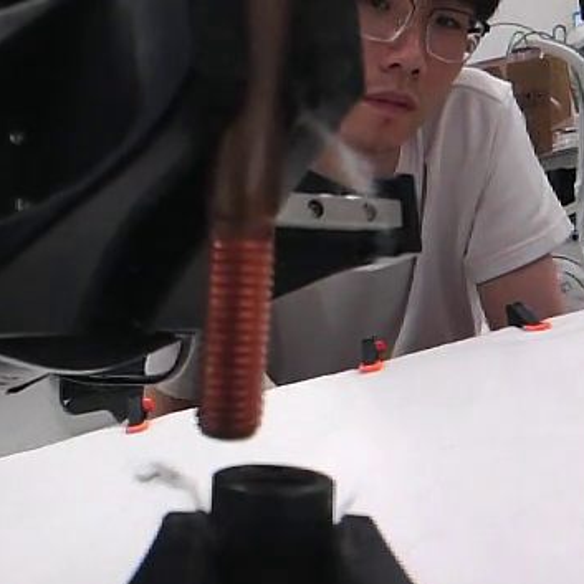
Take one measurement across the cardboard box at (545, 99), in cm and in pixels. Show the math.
Real size ≈ 23.8 cm
Edge pixels: (514, 54), (564, 128)
Size in the image = √((564 - 514)² + (128 - 54)²) = 89 px
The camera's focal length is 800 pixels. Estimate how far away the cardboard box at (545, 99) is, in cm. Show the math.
Depth = focal length × real size / size in the image = 800 × 23.8 / 89 = 213.9 cm
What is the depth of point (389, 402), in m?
0.588
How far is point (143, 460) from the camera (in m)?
0.573
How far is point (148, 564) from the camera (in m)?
0.100
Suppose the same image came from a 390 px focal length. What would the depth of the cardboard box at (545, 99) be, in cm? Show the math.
Depth = focal length × real size / size in the image = 390 × 23.8 / 89 = 104.3 cm
